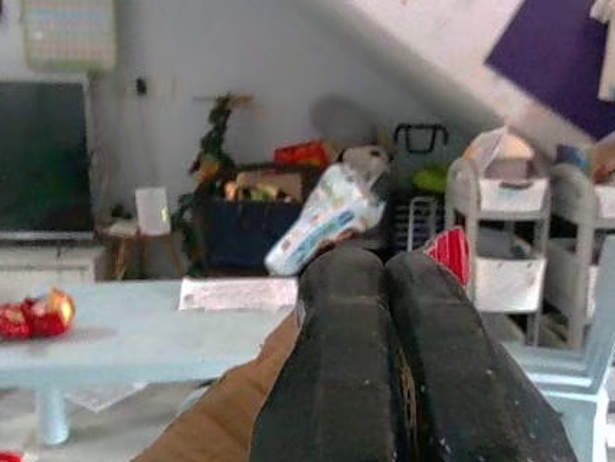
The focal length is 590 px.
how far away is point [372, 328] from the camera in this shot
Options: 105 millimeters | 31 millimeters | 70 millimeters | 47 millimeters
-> 70 millimeters
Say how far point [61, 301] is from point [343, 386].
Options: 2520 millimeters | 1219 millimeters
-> 1219 millimeters
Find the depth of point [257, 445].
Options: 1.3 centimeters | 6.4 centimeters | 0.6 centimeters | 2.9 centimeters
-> 6.4 centimeters
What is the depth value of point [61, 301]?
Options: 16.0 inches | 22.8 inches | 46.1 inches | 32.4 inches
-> 46.1 inches
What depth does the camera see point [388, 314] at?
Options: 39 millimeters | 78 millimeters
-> 78 millimeters
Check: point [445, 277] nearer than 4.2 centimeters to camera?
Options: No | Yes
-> No
